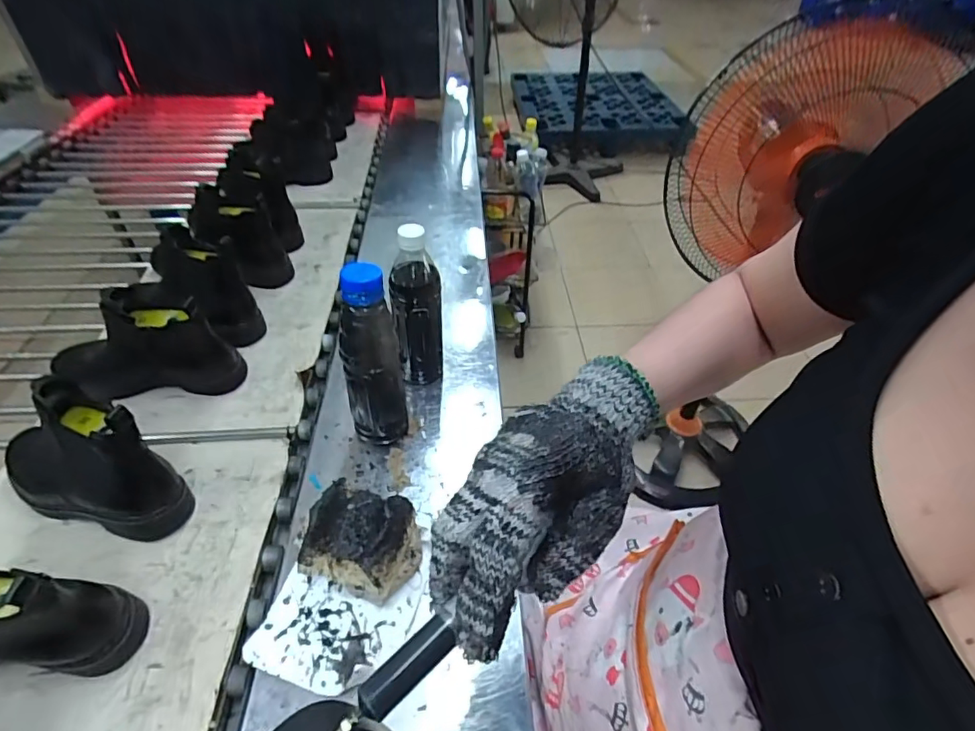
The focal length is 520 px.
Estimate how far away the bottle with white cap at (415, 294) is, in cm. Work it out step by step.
Edges: (411, 223), (420, 385)
Actual span ≈ 20.0 cm
Apparent span = √((420 − 411)² + (385 − 223)²) = 162 px
Distance = focal length × actual span / apparent span = 520 × 20.0 / 162 = 64.2 cm
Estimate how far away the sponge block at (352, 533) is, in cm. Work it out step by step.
Edges: (307, 526), (421, 561)
Actual span ≈ 11.1 cm
Apparent span = √((421 − 307)² + (561 − 526)²) = 119 px
Distance = focal length × actual span / apparent span = 520 × 11.1 / 119 = 48.5 cm
